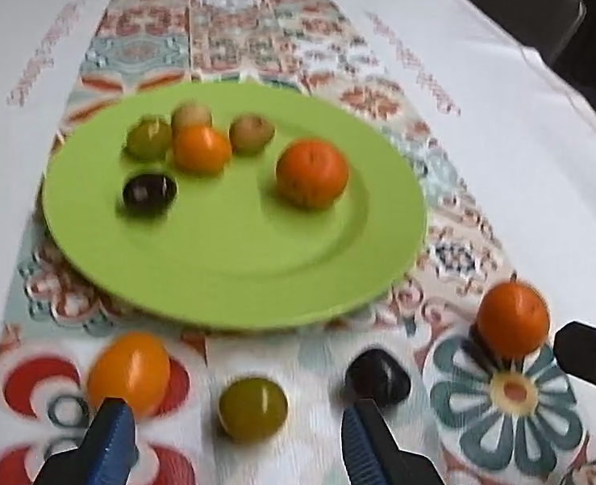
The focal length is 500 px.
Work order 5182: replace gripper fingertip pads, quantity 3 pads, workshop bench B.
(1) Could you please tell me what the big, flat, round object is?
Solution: A plate
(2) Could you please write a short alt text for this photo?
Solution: Small round fruits sit on and around a plate on a patterned tablecloth, with gripper fingertips at the bottom edge.
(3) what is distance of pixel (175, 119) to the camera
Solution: 30.1 cm
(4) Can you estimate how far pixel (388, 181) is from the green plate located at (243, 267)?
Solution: 11.1 cm
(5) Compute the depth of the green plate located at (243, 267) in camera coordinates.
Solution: 24.6 cm
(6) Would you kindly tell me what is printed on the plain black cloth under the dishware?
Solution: The cloth isn't plain black; it is white with a colourful band of floral and geometric patterns.
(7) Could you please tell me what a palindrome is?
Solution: A palindrome is a word or phrase that reads the same forwards and backwards, such as "level".
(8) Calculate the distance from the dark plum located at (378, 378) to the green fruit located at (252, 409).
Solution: 5.5 cm
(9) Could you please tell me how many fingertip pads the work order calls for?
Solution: 3 pads
